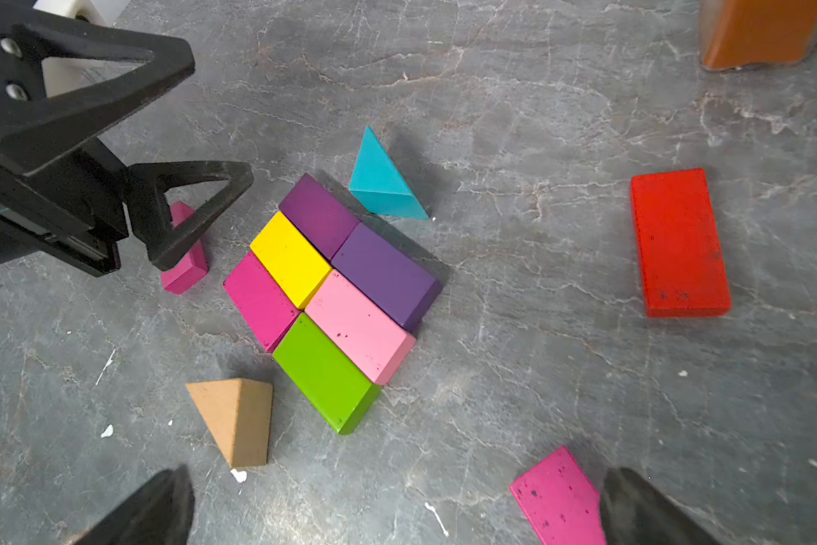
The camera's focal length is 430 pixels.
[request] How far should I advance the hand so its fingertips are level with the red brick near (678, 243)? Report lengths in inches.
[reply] 4.2 inches
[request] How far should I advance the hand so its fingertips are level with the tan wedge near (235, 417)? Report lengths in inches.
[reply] 3.9 inches
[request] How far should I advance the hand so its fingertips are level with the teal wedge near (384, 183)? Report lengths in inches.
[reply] 6.4 inches
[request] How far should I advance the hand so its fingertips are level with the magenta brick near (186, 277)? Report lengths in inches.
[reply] 7.6 inches
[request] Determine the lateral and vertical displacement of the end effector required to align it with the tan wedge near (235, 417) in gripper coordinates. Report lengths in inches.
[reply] 3.3 inches to the left, 3.4 inches down
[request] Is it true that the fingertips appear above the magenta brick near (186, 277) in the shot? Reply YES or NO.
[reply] NO
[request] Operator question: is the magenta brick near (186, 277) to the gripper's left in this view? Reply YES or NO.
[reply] YES
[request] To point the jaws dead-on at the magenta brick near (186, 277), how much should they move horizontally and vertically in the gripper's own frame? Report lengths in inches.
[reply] 5.9 inches to the left, 2.5 inches down
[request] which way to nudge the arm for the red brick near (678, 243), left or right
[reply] Right
